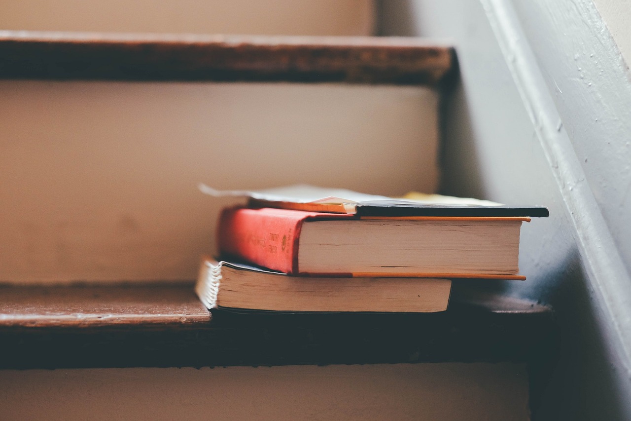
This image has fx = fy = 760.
Before the grasp: does the red book spine seen at column 262, row 236 fit within a 0.05 m grip aperture?
Yes.
The top book of stack seen at column 373, row 202 — real length in meters?
Approximately 0.220 m.
What's the depth of the bottom book of stack seen at column 315, row 292 in this frame in meters?
Approximately 0.481 m.
